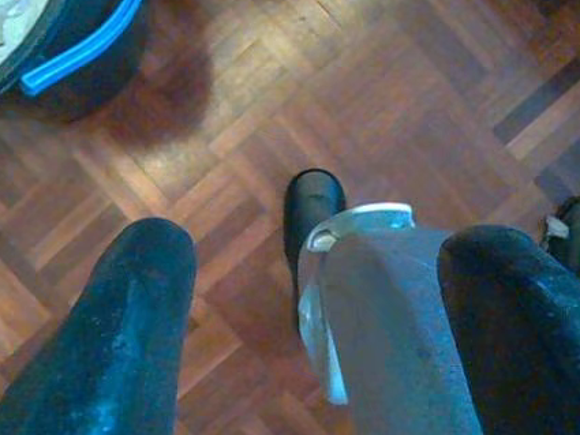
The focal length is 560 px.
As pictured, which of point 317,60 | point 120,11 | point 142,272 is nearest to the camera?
point 142,272

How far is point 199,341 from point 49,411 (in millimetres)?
607

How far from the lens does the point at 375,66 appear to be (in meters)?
0.614

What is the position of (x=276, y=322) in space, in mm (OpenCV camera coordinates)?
(-18, 123, 640)

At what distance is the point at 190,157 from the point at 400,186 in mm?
241

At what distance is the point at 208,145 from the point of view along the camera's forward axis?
2.033ft

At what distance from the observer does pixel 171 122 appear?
0.617 metres

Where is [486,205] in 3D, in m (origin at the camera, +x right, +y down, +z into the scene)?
(0.222, -0.014, 0.629)

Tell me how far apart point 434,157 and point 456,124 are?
0.044 metres

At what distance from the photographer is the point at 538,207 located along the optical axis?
0.630 meters

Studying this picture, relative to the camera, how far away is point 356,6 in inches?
23.96

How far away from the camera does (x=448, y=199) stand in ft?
2.058

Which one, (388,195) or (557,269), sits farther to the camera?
(388,195)

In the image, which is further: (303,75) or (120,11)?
(303,75)

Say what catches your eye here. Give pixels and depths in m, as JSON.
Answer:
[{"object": "black bin", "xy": [45, 29], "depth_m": 0.324}, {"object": "parquet floor", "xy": [290, 71], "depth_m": 0.613}]

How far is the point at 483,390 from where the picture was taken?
0.089 m

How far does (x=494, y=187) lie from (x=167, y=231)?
23.38 inches

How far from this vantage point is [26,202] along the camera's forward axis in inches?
24.52
